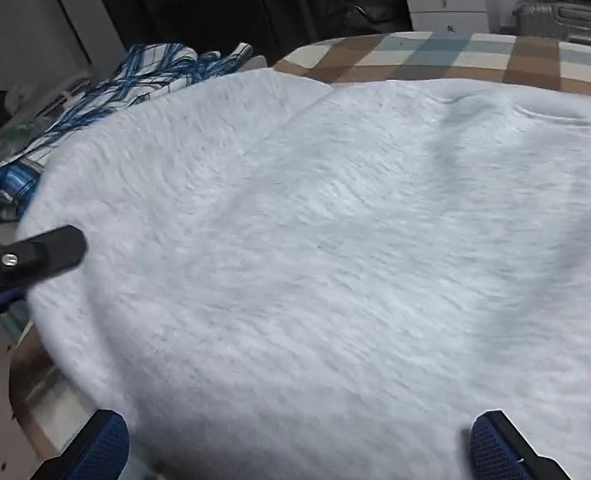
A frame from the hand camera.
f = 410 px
the camera and the point at (538,57) less than 30 cm apart?
(1) No
(2) Yes
(1)
Estimate how far from the lens the point at (525,82) is.
(1) 4 cm
(2) 34 cm
(3) 8 cm
(4) 16 cm
(2)
Estimate depth: the point at (562,449).
(1) 15 cm
(2) 8 cm
(3) 27 cm
(2)
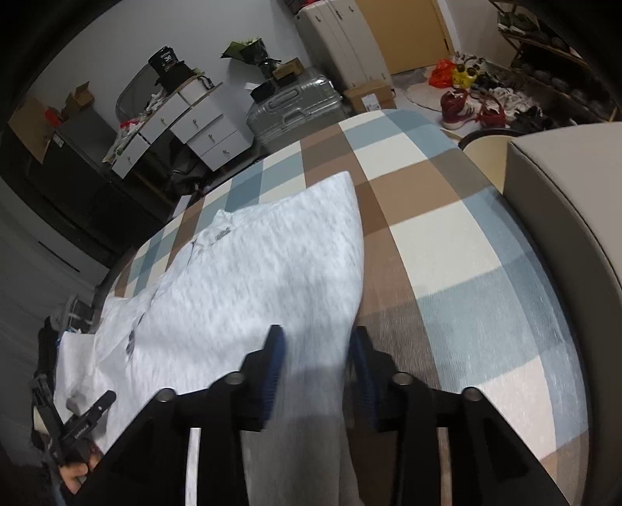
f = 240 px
the camera and the point at (257,332) less than 10 cm apart?
(1) No
(2) Yes
(1)
Estimate how far from the lens the point at (331,428) is.
(1) 5 cm
(2) 10 cm
(2)
Estimate depth: the point at (279,239).
(1) 2 cm
(2) 4 cm
(3) 9 cm
(4) 17 cm
(4)
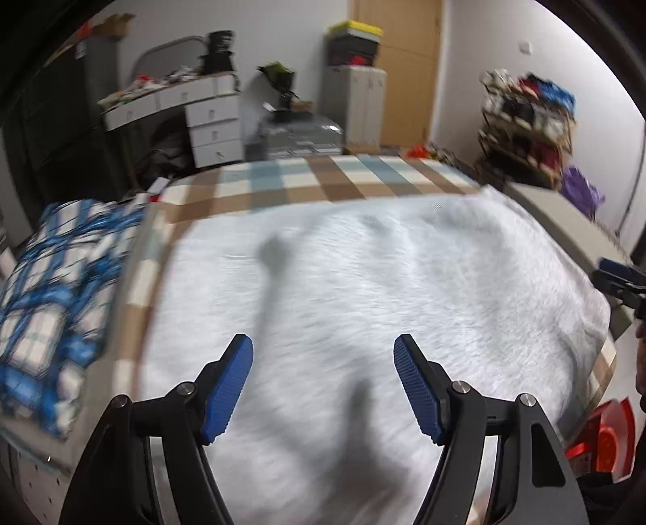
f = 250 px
the camera and the point at (422,133) less than 120 cm apart?
(1) Yes
(2) No
(2)
Estimate how far from the lens the point at (398,78) is.
(1) 151 cm
(2) 107 cm
(1)
Estimate depth: the point at (359,96).
(1) 123 cm
(2) 462 cm
(3) 894 cm
(4) 238 cm
(1)
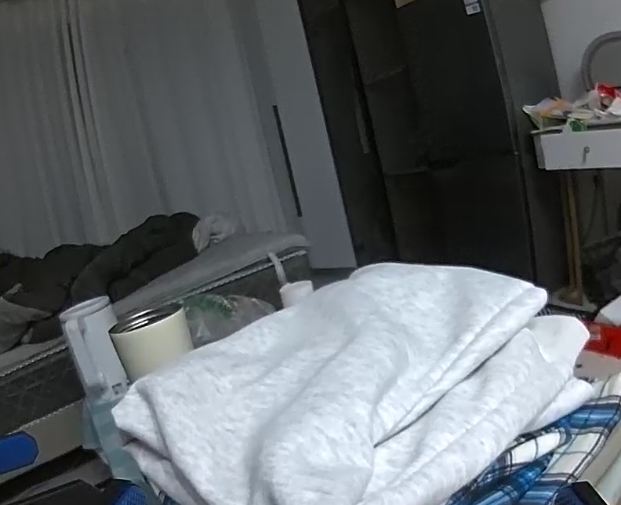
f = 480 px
the camera and the point at (484,365) less than 13 cm apart?
(1) No
(2) Yes
(1)
Estimate how far from the lens the point at (27,248) is.
(1) 121 cm
(2) 238 cm
(2)
Estimate depth: the point at (8,287).
(1) 46 cm
(2) 304 cm
(3) 162 cm
(4) 86 cm
(3)
